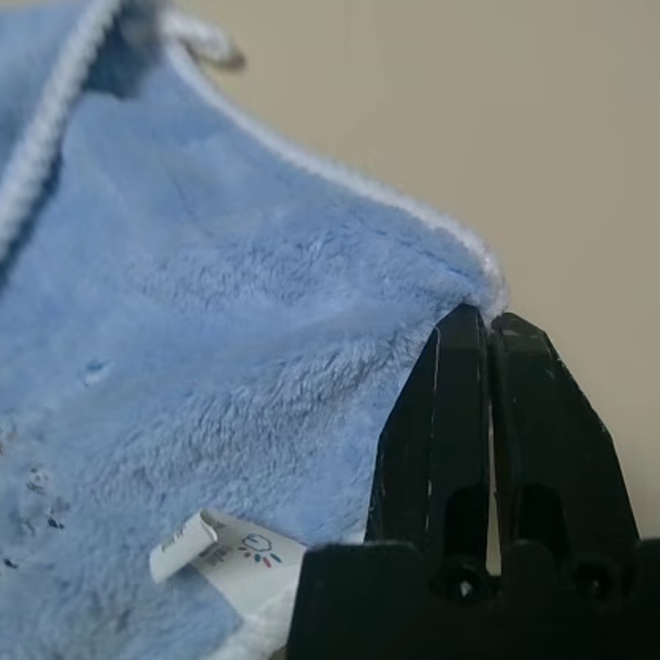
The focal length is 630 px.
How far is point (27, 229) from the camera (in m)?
0.178
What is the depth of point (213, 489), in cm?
14.0
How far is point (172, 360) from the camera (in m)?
0.153
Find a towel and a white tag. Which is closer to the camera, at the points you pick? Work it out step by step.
Towel: pixel (178, 311), depth ≈ 16.0 cm
White tag: pixel (245, 560), depth ≈ 12.8 cm
Comparison: 12.8 < 16.0
Answer: white tag
